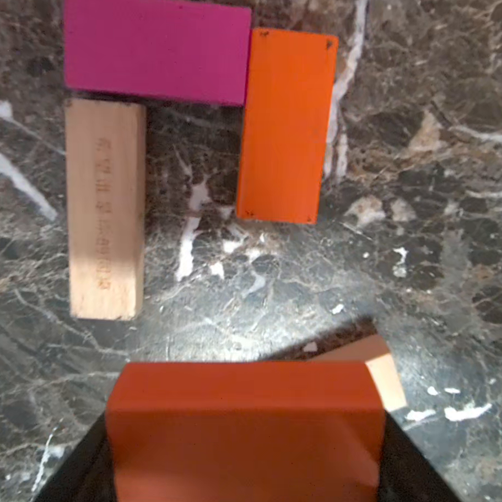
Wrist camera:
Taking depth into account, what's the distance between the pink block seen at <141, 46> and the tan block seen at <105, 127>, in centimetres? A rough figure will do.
3 cm.
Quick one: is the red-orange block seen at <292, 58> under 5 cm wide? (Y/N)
Y.
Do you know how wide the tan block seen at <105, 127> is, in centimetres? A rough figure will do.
3 cm.
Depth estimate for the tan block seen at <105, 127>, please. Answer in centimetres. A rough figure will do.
13 cm.
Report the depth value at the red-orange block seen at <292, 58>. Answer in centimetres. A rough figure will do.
12 cm.
